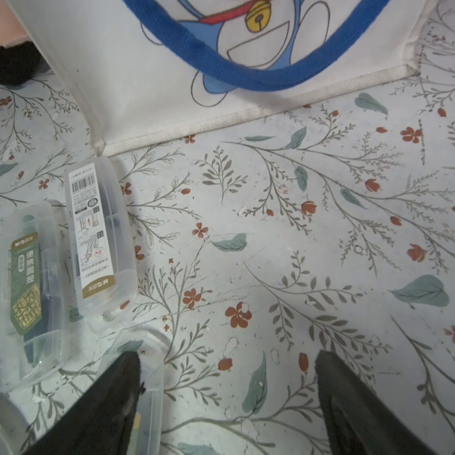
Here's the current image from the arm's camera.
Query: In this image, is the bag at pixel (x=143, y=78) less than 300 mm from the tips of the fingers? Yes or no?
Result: Yes
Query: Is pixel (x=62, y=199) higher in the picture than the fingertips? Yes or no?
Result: Yes
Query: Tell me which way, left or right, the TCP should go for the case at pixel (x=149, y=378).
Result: Left
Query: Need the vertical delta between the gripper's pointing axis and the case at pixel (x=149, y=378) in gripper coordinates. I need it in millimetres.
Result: 71 mm down
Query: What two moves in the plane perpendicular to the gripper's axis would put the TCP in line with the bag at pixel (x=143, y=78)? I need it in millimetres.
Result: 74 mm left, 94 mm up
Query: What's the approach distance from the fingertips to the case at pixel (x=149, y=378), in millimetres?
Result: 43 mm
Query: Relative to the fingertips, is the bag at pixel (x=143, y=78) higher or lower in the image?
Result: Higher
